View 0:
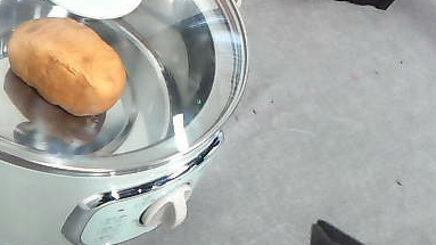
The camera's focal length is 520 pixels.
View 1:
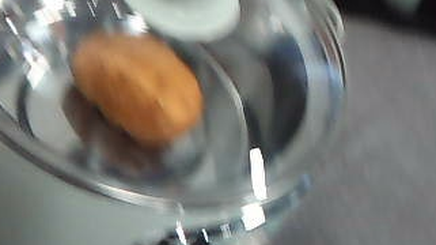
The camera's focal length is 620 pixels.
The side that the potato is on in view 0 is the left.
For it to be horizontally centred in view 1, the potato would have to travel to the right.
